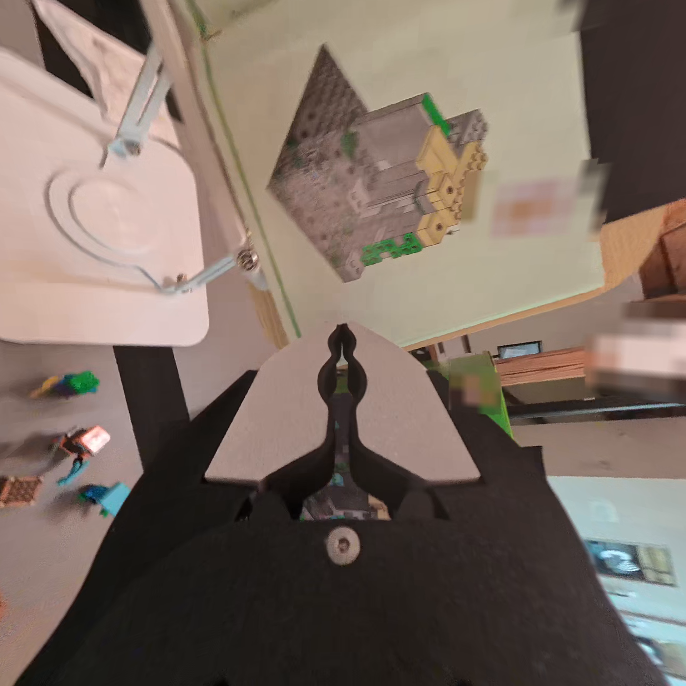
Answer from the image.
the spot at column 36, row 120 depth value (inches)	8.9
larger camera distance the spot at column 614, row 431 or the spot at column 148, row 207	spot at column 614, row 431
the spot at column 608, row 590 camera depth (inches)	139.7
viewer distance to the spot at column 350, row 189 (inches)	6.0
